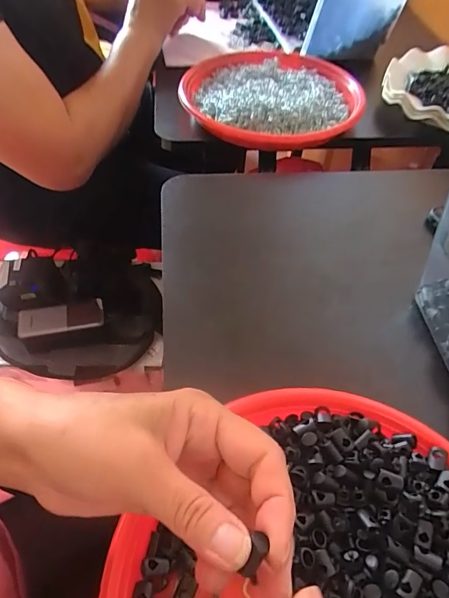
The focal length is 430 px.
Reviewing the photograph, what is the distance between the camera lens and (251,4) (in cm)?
86.4

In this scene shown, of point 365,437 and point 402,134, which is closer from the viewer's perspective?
point 365,437

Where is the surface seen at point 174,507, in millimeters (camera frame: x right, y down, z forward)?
(-20, 82, 163)

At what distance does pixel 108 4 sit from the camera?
689 millimetres

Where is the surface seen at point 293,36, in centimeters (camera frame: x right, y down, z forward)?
(11.9, -45.4, 78.0)

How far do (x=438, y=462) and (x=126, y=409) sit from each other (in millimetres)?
203

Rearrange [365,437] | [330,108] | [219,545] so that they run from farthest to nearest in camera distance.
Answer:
1. [330,108]
2. [365,437]
3. [219,545]

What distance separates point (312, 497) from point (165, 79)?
2.121 feet

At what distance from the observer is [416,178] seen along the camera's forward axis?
0.518 m

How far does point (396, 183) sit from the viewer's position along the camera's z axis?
1.687ft

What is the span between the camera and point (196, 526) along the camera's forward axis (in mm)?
160

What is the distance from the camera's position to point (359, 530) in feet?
0.805

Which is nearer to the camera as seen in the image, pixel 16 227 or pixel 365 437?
pixel 365 437

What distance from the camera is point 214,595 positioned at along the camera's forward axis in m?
0.229

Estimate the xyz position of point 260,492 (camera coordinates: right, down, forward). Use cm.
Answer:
(1.4, 7.9, 17.0)

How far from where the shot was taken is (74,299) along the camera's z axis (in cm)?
68.5

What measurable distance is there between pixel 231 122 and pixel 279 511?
0.492 metres

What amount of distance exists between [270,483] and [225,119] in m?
0.488

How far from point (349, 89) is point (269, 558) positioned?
0.613 meters

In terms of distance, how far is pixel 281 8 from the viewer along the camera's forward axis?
0.837m

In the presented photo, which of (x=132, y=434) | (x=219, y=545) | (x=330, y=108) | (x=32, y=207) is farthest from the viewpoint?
(x=32, y=207)

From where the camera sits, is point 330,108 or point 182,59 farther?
point 182,59

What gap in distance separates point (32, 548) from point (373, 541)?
0.389 metres
